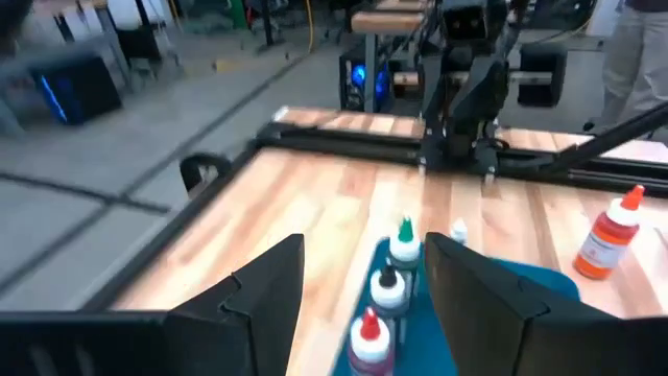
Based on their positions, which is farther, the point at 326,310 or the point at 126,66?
the point at 126,66

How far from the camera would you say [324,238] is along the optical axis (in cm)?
46.2

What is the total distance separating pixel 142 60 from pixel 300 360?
160.28 inches

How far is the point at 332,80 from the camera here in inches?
127.00

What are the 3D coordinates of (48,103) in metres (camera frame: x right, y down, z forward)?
(-2.225, -0.673, 2.586)

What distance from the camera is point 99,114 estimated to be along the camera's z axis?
110.51 inches

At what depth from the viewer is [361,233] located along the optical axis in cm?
46.8

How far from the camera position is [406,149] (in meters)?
0.612

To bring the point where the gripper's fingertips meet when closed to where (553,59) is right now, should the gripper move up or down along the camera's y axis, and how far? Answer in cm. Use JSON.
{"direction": "up", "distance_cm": 14.4}

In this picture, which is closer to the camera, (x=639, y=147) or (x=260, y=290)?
(x=260, y=290)

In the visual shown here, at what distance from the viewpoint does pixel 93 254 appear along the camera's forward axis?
5.312ft

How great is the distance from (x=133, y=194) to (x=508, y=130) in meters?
2.031

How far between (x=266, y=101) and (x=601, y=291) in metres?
2.870

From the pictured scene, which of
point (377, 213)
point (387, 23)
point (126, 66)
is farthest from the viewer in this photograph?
point (126, 66)

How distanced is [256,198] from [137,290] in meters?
0.206

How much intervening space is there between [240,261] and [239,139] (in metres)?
2.143

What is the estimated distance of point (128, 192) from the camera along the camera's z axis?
2.005m

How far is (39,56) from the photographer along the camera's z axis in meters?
2.551

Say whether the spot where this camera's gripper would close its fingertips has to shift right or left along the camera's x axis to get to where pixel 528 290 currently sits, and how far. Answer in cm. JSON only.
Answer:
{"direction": "right", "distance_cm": 2.8}

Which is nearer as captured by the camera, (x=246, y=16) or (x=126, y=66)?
(x=126, y=66)

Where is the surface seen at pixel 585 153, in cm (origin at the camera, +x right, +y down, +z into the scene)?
(36.9, -5.6, 49.6)

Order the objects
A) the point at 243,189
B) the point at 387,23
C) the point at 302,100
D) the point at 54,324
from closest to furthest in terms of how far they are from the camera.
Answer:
the point at 54,324, the point at 243,189, the point at 387,23, the point at 302,100

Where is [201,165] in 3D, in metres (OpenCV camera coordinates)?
(-0.231, -0.044, 0.581)

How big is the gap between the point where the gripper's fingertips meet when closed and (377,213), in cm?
39.3

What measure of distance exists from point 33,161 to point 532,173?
3054 millimetres

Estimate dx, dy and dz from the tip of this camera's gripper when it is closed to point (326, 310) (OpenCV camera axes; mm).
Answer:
(-21, 113, 264)

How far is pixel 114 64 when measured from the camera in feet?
10.493
